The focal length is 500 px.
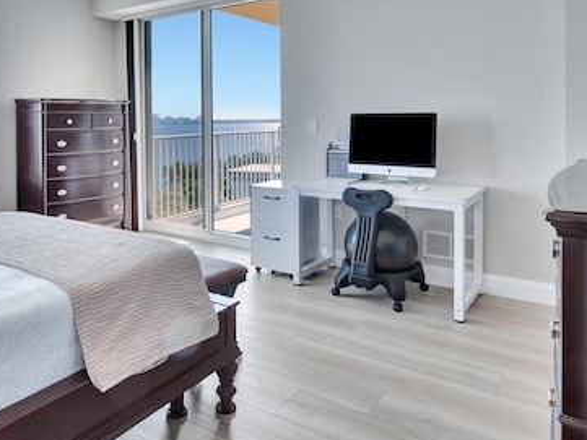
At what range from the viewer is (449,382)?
2323mm

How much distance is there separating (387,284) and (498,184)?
999mm

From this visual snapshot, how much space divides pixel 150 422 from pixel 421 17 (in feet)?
9.82

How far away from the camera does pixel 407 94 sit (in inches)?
140

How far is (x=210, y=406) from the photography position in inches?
83.0

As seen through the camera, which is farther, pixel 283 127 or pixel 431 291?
pixel 283 127

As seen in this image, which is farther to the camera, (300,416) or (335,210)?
(335,210)

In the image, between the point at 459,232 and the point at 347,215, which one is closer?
the point at 459,232

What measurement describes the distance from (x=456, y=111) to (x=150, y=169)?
3.19 metres

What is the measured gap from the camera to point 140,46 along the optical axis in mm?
5025

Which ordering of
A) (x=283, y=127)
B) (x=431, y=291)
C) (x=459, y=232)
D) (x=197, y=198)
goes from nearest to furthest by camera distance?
(x=459, y=232) < (x=431, y=291) < (x=283, y=127) < (x=197, y=198)

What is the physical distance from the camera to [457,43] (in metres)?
3.32

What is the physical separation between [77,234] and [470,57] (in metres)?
2.67

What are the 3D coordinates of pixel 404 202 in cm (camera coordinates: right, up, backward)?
(67, 12, -311)

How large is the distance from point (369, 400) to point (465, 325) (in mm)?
1015

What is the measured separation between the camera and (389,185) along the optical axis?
3408 mm

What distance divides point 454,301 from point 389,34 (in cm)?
189

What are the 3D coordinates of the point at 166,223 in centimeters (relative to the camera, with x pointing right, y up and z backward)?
(-134, -3, -521)

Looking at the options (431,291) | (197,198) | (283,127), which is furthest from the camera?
(197,198)

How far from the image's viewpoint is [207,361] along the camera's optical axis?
194cm

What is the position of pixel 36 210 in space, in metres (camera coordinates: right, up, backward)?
(-2.20, 0.09, -4.16)

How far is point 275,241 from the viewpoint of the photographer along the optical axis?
3713 millimetres

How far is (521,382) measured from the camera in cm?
234
